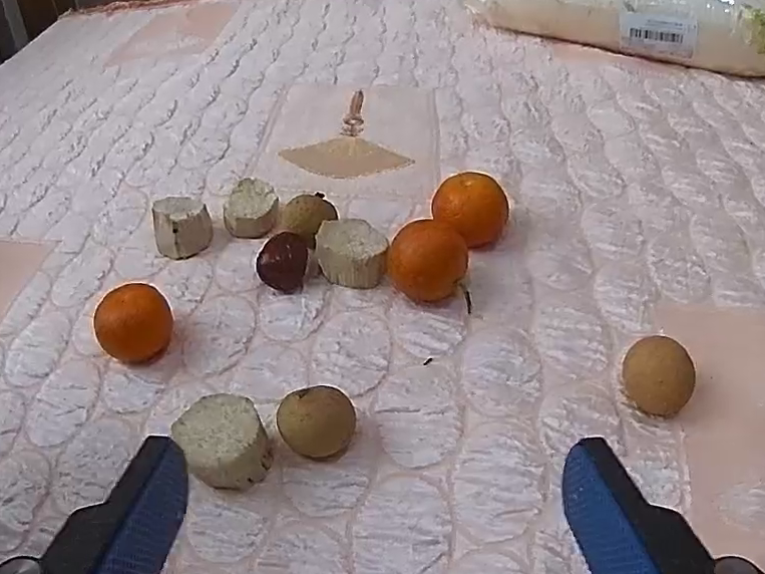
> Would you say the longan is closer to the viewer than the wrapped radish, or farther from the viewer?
Closer.
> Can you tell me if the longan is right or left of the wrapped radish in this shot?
Left.
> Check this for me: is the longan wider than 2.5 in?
No.
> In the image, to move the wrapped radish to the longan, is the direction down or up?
Down.
